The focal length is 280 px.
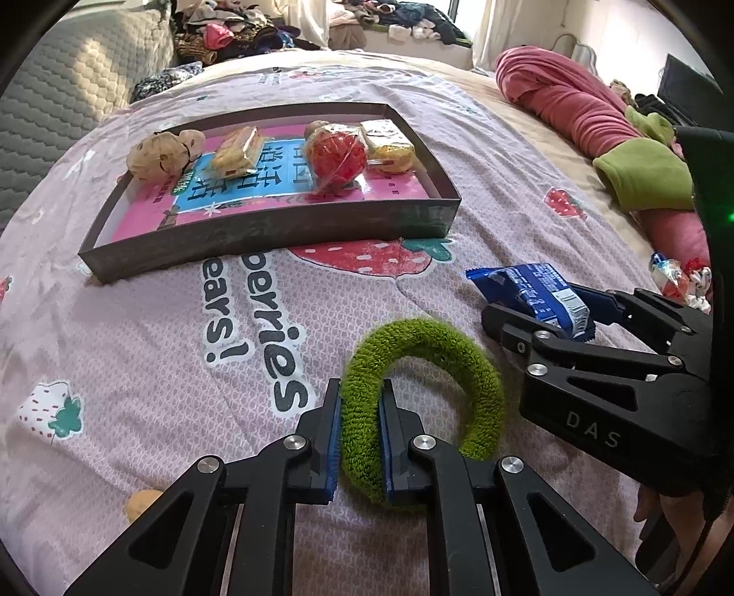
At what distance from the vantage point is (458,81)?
0.677 metres

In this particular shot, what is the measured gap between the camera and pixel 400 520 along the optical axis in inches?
3.67

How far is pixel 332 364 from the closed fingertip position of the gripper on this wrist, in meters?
0.019

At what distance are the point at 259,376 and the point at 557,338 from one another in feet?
0.454

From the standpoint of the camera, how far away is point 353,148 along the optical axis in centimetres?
18.9

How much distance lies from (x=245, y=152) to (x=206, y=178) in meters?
0.056

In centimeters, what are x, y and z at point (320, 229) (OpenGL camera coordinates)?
(-2.8, 5.7, -18.1)

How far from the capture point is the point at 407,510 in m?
0.095

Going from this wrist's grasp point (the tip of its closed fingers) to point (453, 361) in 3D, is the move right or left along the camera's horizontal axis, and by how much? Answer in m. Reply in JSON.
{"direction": "right", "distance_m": 0.040}

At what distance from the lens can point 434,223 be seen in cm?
19.4

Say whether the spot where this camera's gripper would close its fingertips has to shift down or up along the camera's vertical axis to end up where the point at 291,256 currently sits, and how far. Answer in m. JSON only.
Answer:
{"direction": "up", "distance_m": 0.074}

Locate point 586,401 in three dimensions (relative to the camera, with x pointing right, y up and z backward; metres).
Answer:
(0.071, -0.028, -0.066)

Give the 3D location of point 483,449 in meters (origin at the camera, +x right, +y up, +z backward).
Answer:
(0.051, -0.057, -0.102)

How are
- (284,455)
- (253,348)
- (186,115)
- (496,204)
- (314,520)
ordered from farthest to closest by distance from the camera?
(186,115), (496,204), (253,348), (314,520), (284,455)

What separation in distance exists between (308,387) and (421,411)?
5.4 centimetres

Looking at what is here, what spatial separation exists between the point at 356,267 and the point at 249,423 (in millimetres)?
111

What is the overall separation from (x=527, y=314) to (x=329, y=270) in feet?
0.392

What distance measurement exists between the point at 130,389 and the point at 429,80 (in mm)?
815

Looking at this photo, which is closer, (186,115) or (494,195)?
(494,195)

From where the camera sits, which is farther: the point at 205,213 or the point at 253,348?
the point at 205,213

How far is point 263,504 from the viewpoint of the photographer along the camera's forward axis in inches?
2.04

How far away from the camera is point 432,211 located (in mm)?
185

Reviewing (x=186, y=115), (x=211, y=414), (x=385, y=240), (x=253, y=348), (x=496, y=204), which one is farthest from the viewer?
(x=186, y=115)

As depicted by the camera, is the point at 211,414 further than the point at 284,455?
Yes

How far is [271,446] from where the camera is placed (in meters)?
0.074

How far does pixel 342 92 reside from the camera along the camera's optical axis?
36.6 centimetres

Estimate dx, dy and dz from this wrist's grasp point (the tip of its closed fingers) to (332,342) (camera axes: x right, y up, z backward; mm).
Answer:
(-15, 20, -14)
